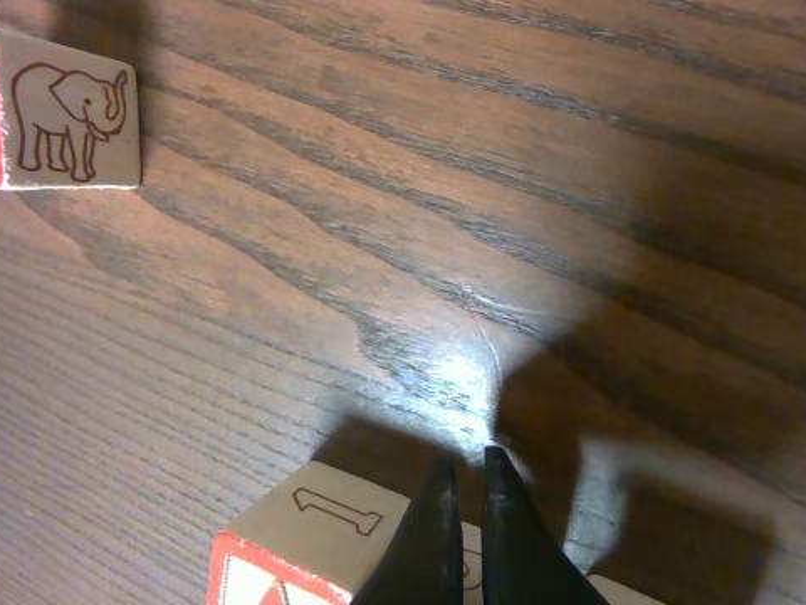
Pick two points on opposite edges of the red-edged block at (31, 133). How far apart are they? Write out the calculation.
True size ≈ 2.8 cm
Endpoints: (31, 37), (31, 187)
Apparent size = 187 - 37 = 150 px
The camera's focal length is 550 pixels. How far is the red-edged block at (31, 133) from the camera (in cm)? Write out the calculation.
Distance = focal length × true size / apparent size = 550 × 2.8 / 150 = 10.3 cm
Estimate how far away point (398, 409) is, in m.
0.117
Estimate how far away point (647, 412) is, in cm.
10.0
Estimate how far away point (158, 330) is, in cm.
13.5
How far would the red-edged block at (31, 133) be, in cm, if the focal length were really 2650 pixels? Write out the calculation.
Distance = focal length × true size / apparent size = 2650 × 2.8 / 150 = 49.5 cm
